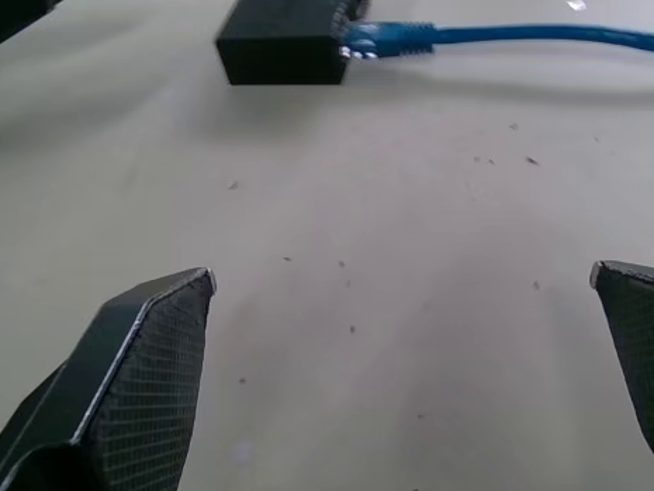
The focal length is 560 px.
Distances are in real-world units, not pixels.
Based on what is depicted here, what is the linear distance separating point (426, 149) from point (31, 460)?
0.14 meters

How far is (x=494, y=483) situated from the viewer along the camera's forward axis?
0.327ft

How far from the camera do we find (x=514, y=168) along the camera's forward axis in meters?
0.15

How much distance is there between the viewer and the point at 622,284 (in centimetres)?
9.1

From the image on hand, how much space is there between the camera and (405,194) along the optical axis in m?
0.15

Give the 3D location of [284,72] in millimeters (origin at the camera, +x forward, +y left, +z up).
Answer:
(198, 15, 61)

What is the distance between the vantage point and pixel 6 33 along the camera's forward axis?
163 millimetres

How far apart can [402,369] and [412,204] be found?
0.05m

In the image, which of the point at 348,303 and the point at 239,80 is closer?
the point at 348,303

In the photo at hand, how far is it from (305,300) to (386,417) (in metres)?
0.04

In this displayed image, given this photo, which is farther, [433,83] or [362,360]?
[433,83]

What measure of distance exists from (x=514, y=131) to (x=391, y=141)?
0.119 feet

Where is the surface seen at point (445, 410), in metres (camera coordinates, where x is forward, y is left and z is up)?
(0.112, -0.024, -0.034)

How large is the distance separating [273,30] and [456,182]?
0.283ft

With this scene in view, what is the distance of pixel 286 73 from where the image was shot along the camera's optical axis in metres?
0.20

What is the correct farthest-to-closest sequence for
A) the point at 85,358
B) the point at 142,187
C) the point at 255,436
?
the point at 142,187, the point at 255,436, the point at 85,358

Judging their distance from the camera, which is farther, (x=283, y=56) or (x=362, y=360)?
(x=283, y=56)

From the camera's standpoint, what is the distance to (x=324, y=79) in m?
0.20

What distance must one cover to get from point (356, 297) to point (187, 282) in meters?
0.05

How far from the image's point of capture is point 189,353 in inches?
3.53

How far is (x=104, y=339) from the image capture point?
6.9 centimetres

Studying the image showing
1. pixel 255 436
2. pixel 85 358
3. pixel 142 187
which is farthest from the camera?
pixel 142 187

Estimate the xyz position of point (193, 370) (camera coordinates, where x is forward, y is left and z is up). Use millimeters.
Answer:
(91, 22, -21)
